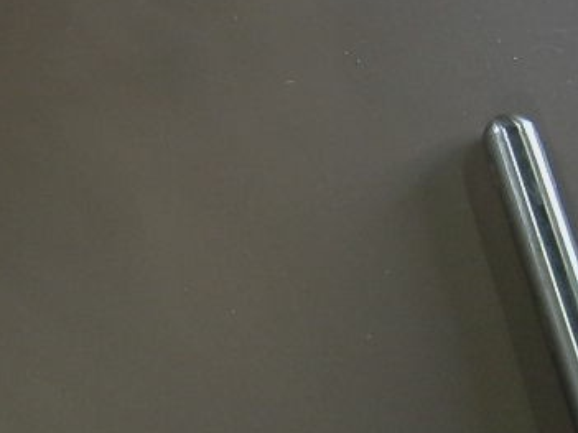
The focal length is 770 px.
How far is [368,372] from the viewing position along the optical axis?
1.158ft

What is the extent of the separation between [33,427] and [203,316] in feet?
0.288

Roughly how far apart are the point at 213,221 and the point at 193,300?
37 millimetres

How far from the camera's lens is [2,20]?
35.6cm

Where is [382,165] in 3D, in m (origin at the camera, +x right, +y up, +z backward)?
(0.044, 0.024, -0.366)

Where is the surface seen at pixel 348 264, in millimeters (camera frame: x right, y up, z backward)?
(27, -22, -358)

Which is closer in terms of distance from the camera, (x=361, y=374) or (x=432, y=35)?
(x=361, y=374)

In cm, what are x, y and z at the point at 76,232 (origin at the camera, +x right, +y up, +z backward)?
(-9.8, -0.8, -34.8)

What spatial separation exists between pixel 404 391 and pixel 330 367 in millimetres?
34

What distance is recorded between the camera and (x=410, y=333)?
14.06 inches

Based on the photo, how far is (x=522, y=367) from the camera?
14.17 inches

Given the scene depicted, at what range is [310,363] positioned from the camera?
351 millimetres

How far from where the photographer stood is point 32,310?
1.120ft

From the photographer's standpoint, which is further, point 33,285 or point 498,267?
point 498,267

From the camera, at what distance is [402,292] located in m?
0.359

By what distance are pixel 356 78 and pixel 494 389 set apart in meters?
0.155

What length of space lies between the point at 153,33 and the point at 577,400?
0.252 metres

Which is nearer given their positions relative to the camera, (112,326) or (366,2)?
(112,326)

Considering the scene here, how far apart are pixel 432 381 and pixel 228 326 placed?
94 millimetres

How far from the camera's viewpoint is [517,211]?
0.355 m

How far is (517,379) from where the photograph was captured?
35.9 centimetres
